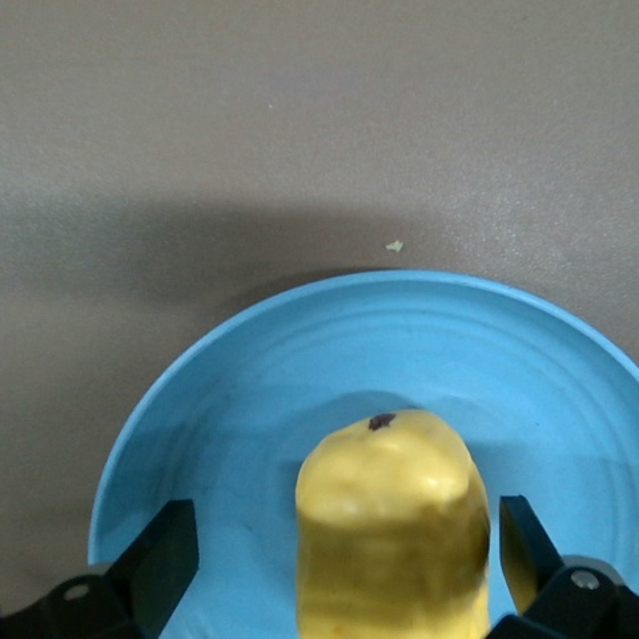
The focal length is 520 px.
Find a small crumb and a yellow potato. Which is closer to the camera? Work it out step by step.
Small crumb: at (393, 245), depth ≈ 16.7 cm
Yellow potato: at (393, 534), depth ≈ 13.6 cm
Comparison: 13.6 < 16.7
Closer to the camera: yellow potato
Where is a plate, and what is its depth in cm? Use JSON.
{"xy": [393, 334], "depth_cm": 16.4}
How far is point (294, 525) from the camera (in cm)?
17.3
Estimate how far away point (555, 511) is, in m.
0.171
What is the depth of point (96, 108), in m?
0.160
